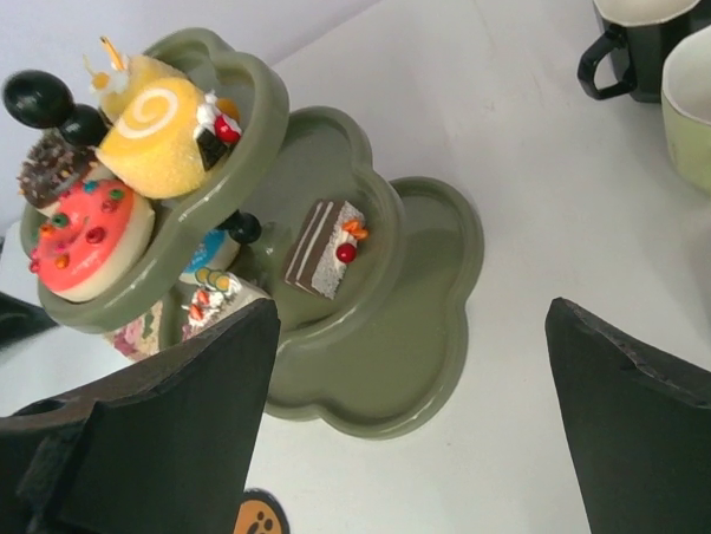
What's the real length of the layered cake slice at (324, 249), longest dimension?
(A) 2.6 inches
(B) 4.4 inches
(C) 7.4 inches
(A) 2.6 inches
